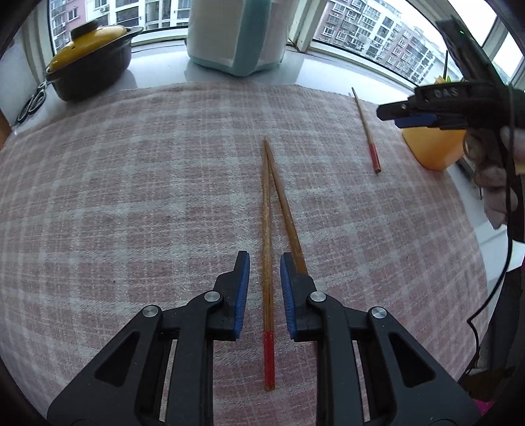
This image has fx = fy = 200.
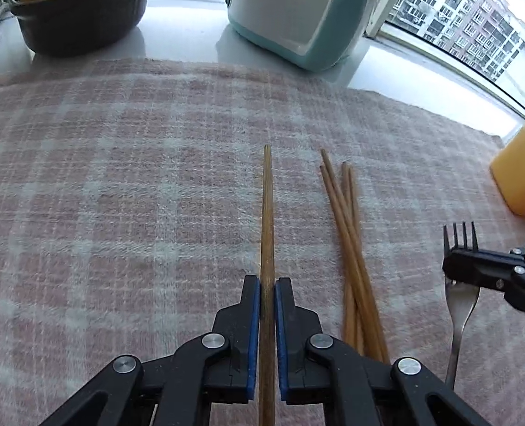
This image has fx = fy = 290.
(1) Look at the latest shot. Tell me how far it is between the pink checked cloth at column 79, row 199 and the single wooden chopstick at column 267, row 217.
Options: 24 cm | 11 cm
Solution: 11 cm
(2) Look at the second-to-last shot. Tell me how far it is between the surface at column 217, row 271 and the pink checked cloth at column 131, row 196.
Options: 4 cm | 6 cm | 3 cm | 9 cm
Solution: 9 cm
